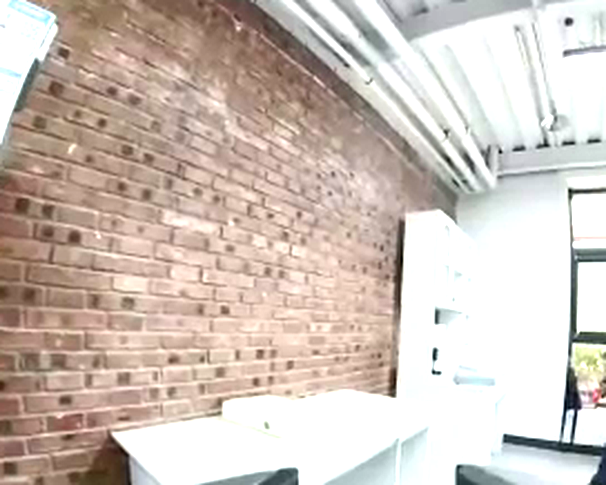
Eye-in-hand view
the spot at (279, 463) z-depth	0.8 metres
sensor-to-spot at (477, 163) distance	2.7 metres
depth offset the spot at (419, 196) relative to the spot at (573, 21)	1.2 metres
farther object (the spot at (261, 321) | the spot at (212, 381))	the spot at (261, 321)
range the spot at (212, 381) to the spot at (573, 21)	2.8 metres
